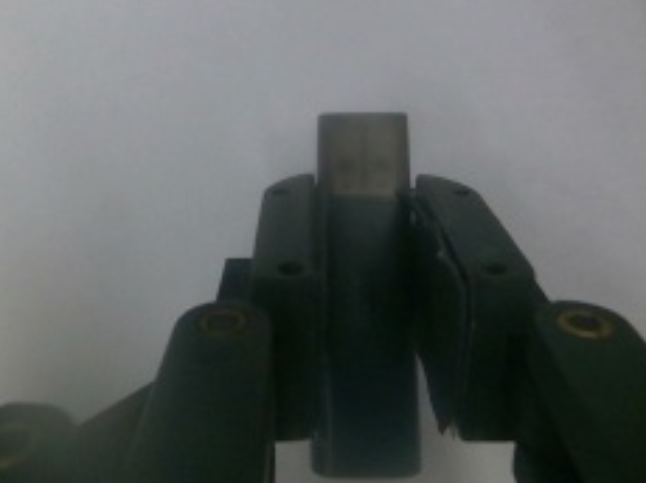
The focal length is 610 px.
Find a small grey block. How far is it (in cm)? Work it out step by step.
Pixel: (363, 273)
Edges: (366, 113), (366, 475)
Size in the image = 475 - 113 = 362 px
True size: about 5.4 cm
Depth = focal length * true size / size in the image = 610 * 5.4 / 362 = 9.1 cm
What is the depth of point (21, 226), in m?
0.153
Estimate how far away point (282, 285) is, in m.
0.073
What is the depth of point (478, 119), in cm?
14.9
